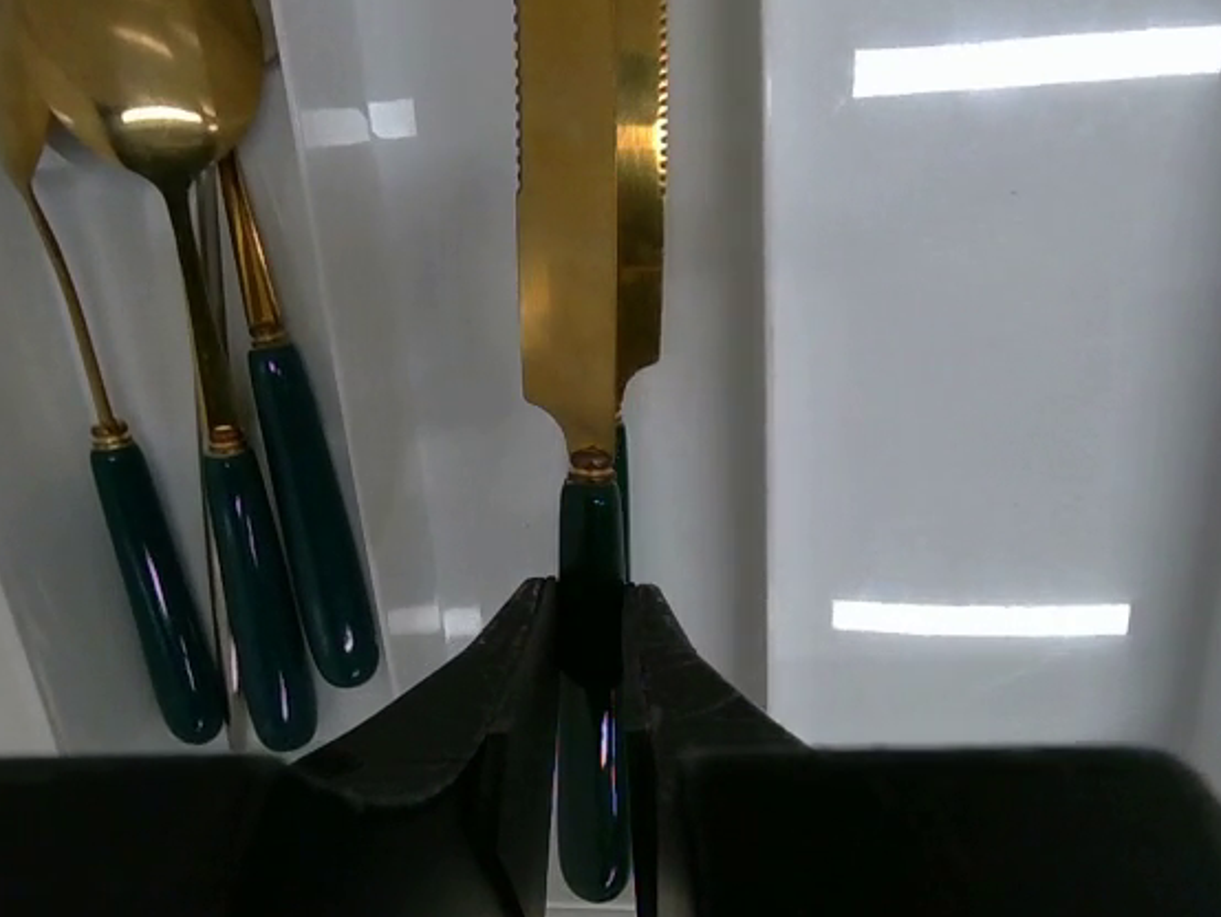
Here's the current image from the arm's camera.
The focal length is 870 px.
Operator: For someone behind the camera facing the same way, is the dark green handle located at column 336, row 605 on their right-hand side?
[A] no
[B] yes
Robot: A
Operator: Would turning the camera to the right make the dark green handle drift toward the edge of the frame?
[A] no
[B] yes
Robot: B
